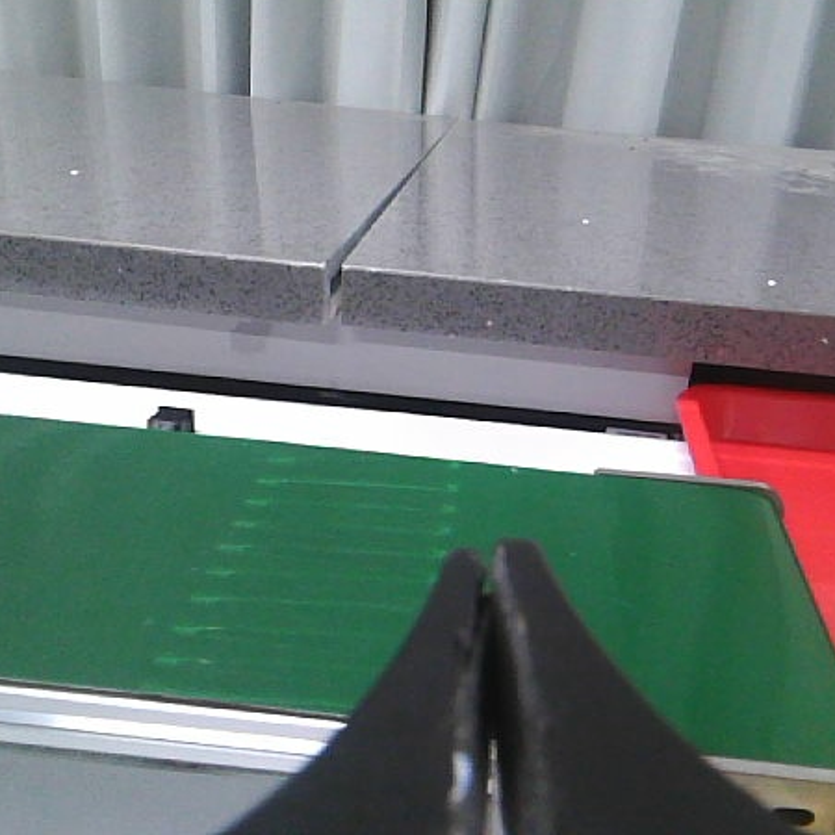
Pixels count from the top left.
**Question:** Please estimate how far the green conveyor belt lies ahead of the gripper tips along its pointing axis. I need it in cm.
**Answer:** 17.2 cm

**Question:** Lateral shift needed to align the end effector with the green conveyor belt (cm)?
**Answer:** left: 14.4 cm

